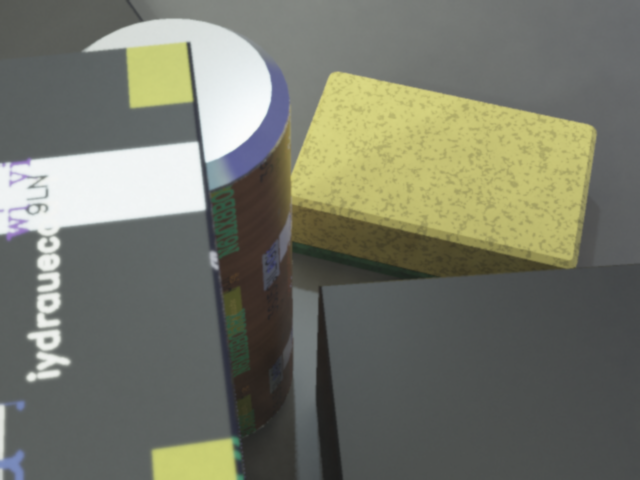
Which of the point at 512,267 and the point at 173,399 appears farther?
the point at 512,267

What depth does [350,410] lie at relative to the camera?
0.767ft

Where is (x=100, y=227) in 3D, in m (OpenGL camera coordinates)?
(-0.030, 0.002, -0.130)

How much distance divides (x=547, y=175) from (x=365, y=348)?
0.117m

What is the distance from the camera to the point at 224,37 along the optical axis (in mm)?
216

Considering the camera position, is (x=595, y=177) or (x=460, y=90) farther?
(x=460, y=90)

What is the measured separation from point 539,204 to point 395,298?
0.090 meters

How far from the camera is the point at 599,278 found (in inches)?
10.13

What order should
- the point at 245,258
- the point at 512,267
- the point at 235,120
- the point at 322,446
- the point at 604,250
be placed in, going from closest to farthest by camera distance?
the point at 235,120
the point at 245,258
the point at 322,446
the point at 512,267
the point at 604,250

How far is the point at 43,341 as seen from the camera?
0.392 ft

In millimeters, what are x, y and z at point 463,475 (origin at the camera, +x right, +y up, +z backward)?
(34, -55, -225)

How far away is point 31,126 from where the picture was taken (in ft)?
0.459

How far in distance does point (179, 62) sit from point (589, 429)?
0.142 m

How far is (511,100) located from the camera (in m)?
0.390

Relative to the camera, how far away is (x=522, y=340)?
246 millimetres

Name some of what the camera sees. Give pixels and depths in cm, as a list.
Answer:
- sponge (437, 183): 32.4 cm

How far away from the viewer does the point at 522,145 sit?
335 mm

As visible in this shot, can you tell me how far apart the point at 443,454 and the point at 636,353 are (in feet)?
0.192
